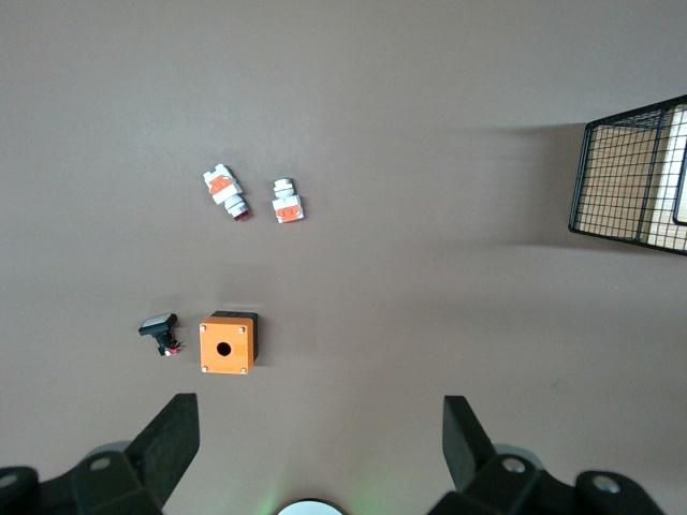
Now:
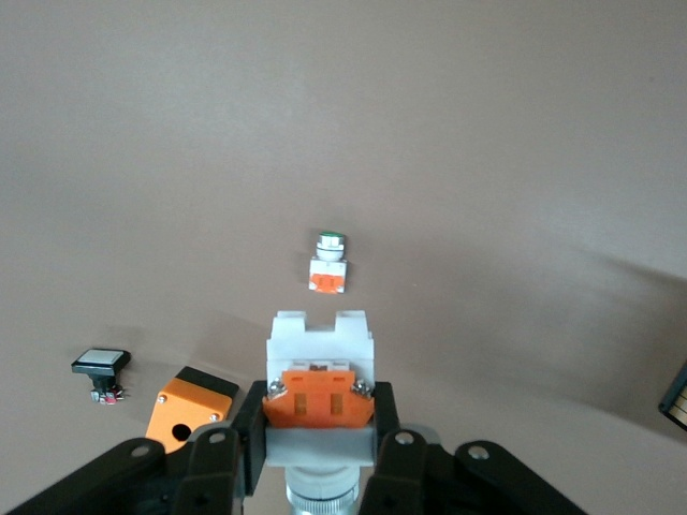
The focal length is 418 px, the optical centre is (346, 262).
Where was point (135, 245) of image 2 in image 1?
[155, 235]
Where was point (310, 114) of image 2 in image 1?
[240, 102]
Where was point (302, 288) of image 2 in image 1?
[275, 225]
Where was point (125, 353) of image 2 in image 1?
[172, 315]
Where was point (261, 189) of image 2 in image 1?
[225, 166]
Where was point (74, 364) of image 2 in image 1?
[140, 329]
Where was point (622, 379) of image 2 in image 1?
[532, 216]
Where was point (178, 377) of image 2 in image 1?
[212, 316]
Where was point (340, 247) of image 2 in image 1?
[290, 185]
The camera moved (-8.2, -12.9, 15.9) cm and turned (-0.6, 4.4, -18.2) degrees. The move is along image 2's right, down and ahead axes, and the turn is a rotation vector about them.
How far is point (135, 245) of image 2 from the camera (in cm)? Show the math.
In image 1: (155, 235)
Lens distortion: small
Corrected for the turn = (155, 235) rotated by (0.6, -4.4, 18.2) degrees = (135, 164)
Disparity in y = 164 - 245 = -81 px
Pixels from centre = 164 - 262 = -98 px
Depth = (focal length · move down - pixels from centre · move ahead) / disparity = (418 · (-12.9) - (-98) · 15.9) / (-81) = (-5392.2 - (-1558.2)) / (-81) = -3834 / (-81) = 47.3 cm
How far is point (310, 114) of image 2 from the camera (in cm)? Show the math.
In image 1: (240, 102)
Lens distortion: small
Corrected for the turn = (240, 102) rotated by (0.6, -4.4, 18.2) degrees = (263, 63)
Disparity in y = 63 - 114 = -51 px
Pixels from centre = 63 - 262 = -199 px
Depth = (focal length · move down - pixels from centre · move ahead) / disparity = (418 · (-12.9) - (-199) · 15.9) / (-51) = (-5392.2 - (-3164.1)) / (-51) = -2228.1 / (-51) = 43.7 cm
